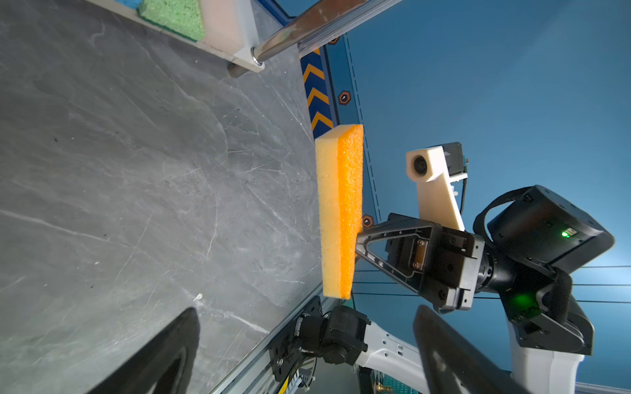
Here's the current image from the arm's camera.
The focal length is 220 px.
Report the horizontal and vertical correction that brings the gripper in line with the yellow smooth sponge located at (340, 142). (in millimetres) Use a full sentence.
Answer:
Lining up the fingers on the yellow smooth sponge located at (340, 142) means moving them 21 mm right and 55 mm up.
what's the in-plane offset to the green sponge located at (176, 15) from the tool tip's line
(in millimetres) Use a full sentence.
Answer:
The lateral and vertical move bringing the gripper in line with the green sponge located at (176, 15) is 149 mm left and 146 mm up.
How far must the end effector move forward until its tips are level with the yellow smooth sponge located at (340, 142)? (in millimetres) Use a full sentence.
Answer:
The fingertips would draw even with the yellow smooth sponge located at (340, 142) after a forward move of 65 mm.
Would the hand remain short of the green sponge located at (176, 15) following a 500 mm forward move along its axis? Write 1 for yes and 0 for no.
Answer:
0
